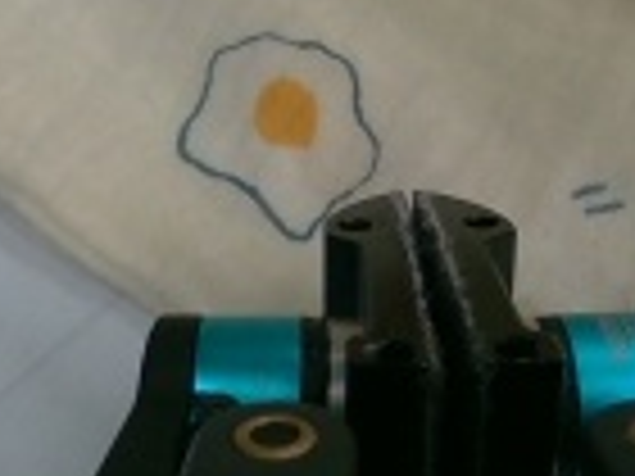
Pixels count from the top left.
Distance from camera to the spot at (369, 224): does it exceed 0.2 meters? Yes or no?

no

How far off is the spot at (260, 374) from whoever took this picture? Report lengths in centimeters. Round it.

8 centimeters

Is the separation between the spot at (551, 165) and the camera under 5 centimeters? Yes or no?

no

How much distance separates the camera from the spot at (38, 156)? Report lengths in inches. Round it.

5 inches

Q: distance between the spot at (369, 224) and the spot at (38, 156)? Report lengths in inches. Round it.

2 inches

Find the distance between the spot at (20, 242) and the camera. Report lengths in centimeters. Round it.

12 centimeters

